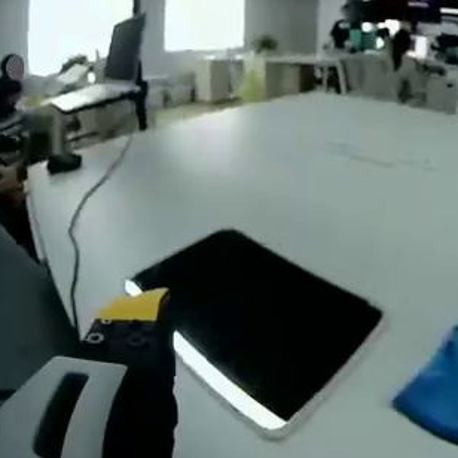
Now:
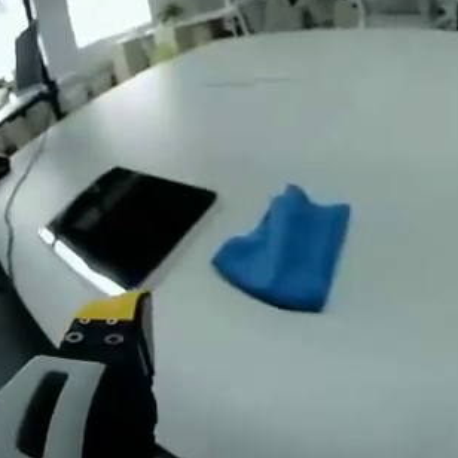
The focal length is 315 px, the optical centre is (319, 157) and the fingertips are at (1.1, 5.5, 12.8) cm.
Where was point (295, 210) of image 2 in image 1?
out of view
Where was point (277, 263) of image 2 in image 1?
out of view
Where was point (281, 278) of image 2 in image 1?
out of view
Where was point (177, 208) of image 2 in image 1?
[335, 320]
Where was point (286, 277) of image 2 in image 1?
out of view
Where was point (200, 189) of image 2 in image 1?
[360, 300]
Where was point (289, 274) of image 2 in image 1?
out of view
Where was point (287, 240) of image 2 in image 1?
out of view
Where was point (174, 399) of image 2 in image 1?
out of view
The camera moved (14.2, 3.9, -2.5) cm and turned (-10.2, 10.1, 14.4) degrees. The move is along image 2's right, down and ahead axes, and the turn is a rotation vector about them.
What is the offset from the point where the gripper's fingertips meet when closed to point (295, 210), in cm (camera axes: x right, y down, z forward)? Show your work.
Match in image 1: out of view, so can't triangulate
Estimated depth ~ 25.8 cm
Right of the camera = (x - centre x) * depth / focal length = (295 - 319) * 25.8 / 315 = -2.0 cm
Down from the camera = (y - centre y) * depth / focal length = (210 - 157) * 25.8 / 315 = 4.3 cm
Offset = (right, down, depth) - fingertips = (-2.0, 4.3, 25.8) - (1.1, 5.5, 12.8) = (-3.1, -1.2, 13.0) cm
Is that point where the fingertips would close? no
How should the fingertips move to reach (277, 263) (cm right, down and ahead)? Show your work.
Match in image 1: out of view, so can't triangulate
Estimated depth ~ 21.9 cm
Right of the camera ~ -3.0 cm
Down from the camera ~ 7.8 cm
Offset = (right, down, depth) - fingertips = (-3.0, 7.8, 21.9) - (1.1, 5.5, 12.8) = (-4.1, 2.3, 9.1) cm
Is that point where the fingertips would close? no
